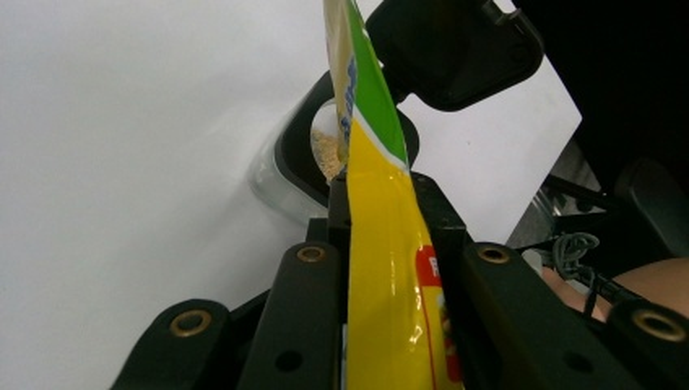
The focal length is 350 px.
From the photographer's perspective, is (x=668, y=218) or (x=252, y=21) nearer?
(x=252, y=21)

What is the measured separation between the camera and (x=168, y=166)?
0.735 feet

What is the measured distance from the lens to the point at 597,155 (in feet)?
4.210

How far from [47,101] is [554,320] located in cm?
26.0

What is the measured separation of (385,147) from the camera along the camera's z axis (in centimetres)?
9.5

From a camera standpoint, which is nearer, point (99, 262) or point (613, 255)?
point (99, 262)

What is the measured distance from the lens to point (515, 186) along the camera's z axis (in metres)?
0.377

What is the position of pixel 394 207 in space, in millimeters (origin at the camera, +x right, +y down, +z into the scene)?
(12, 3, 85)

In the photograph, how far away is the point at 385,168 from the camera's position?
0.092 meters

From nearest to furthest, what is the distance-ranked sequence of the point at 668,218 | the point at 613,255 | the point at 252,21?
the point at 252,21 < the point at 668,218 < the point at 613,255

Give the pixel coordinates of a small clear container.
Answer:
[301,163]

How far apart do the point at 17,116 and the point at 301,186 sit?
163 mm

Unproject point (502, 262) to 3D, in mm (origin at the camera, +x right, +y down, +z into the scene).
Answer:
(33, 14, 71)

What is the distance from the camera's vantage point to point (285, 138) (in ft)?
0.592

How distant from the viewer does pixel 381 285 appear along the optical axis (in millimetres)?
71

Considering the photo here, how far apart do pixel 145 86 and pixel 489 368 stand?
0.802 feet

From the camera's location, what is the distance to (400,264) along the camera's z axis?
0.243 ft

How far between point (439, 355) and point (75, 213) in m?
0.217
